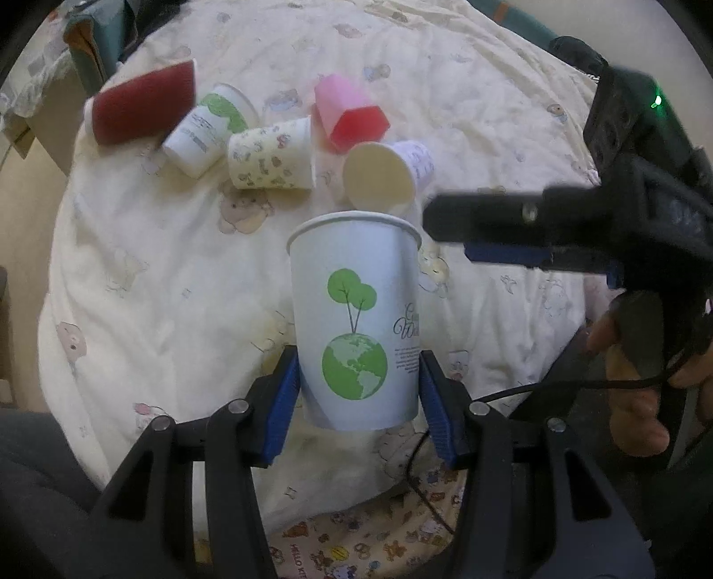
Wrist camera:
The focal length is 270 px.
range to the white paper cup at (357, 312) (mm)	98
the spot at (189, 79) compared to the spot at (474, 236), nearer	spot at (474, 236)
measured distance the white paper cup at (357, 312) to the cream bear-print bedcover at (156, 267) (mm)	190
